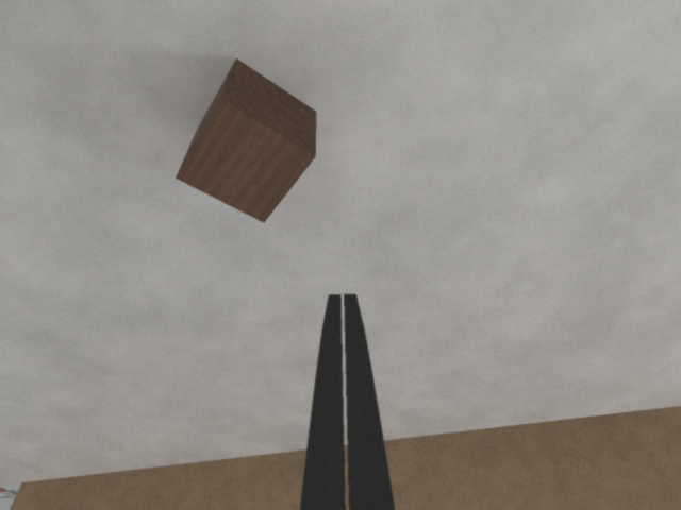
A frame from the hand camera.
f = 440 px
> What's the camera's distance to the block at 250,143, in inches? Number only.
8
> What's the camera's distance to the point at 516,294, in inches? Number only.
14
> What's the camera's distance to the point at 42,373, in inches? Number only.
16
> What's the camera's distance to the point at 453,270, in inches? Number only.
13
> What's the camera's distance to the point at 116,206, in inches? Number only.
11
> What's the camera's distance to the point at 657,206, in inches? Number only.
11
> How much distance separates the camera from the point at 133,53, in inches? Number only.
8
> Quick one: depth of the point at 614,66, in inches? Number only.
9
